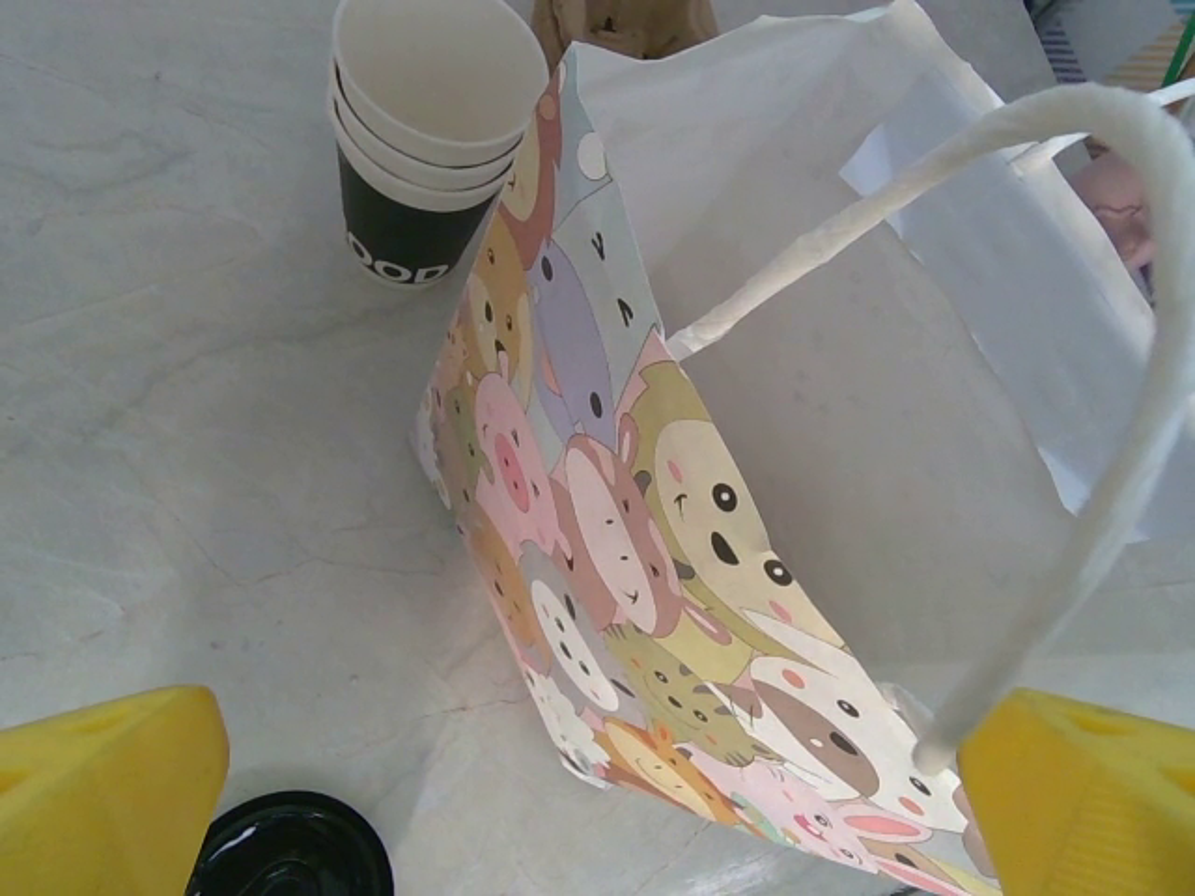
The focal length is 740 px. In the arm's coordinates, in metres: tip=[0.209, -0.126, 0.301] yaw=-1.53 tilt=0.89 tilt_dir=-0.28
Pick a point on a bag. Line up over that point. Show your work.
Bag: pixel (691, 680)
Going straight down, the gripper lands at: (372, 736)
Offset right in the image ≈ 0.059 m
Offset up in the image ≈ 0.013 m
Image right, in the arm's axes = (cos(yaw), sin(yaw)) = (cos(-1.53), sin(-1.53)) = (0.041, -0.999)
Image up, in the arm's axes = (-sin(yaw), cos(yaw)) = (0.999, 0.041)
Move = offset right × image right + offset up × image up = 0.059 × (0.041, -0.999) + 0.013 × (0.999, 0.041) = (0.015, -0.058) m
Target = tip + move = (0.209, -0.126) + (0.015, -0.058) = (0.224, -0.184) m
Distance to move = √(0.015² + (-0.058)²) = 0.060 m
Already lined up (within 0.02 m)? 0.060 ≥ 0.02, so no
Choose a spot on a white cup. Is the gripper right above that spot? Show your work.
White cup: pixel (441, 75)
Going straight down, the gripper lands at: (372, 736)
Offset right in the image ≈ -0.011 m (measured parallel to the ground, though from here the point appears right of the landing spot)
Offset up in the image ≈ 0.247 m
Image right, in the arm's axes = (cos(yaw), sin(yaw)) = (cos(-1.53), sin(-1.53)) = (0.041, -0.999)
Image up, in the arm's axes = (-sin(yaw), cos(yaw)) = (0.999, 0.041)
Move = offset right × image right + offset up × image up = -0.011 × (0.041, -0.999) + 0.247 × (0.999, 0.041) = (0.246, 0.021) m
Target = tip + move = (0.209, -0.126) + (0.246, 0.021) = (0.455, -0.105) m
Distance to move = √(0.246² + 0.021²) = 0.247 m
Lined up (within 0.02 m)? 0.247 ≥ 0.02, so no
